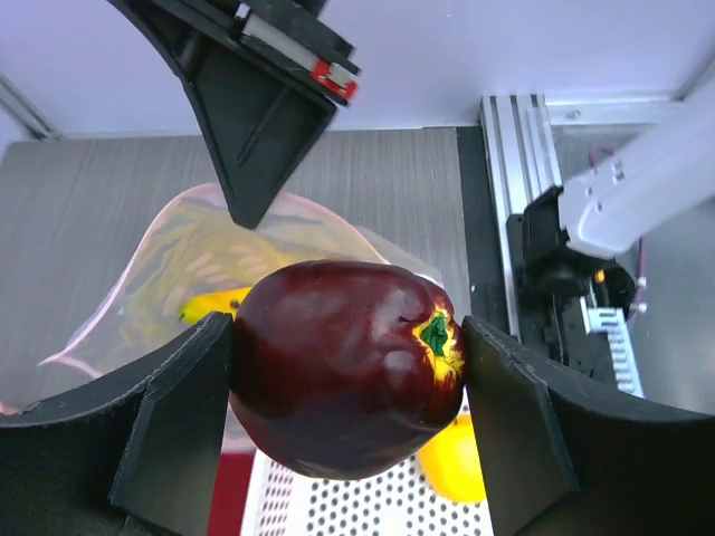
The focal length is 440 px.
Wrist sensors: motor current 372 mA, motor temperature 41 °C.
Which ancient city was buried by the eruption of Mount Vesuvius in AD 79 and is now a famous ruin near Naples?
Pompeii
Is the plum @ <342, 385> more in the foreground than the surface at <651, 88>? Write 1 for yes and 0 for no.
1
Camera distance of the surface at <215, 64>? Tell me briefly.
It's about 17.9cm away.
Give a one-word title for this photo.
Gripper
Can you tell if the surface at <257, 84> is closer to the camera than the surface at <678, 93>? Write 1 for yes and 0 for no.
1
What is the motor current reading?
The motor current is 372 mA.
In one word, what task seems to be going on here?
Picking
Report the depth value at the surface at <336, 160>. Tell me briefly.
I'd say 62.3cm.
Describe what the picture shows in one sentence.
A black gripper holds a shiny dark red, fruit-like object above a white surface full of holes, with a see-through bag, yellow items and other robot parts nearby.
